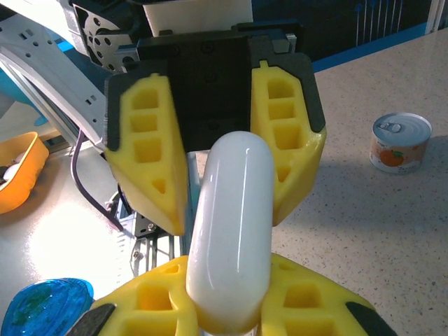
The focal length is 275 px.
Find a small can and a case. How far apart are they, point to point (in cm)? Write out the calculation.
Small can: pixel (400, 144), depth ≈ 37.9 cm
Case: pixel (234, 211), depth ≈ 7.0 cm
Offset in the image plane ≈ 24.7 cm
Depth offset = 37.9 - 7.0 = 30.9 cm
Distance = √(offset in the image plane² + depth offset²) = √(24.7² + 30.9²) = 39.6 cm
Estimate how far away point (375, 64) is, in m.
0.64
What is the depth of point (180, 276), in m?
0.07
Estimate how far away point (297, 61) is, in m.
0.12
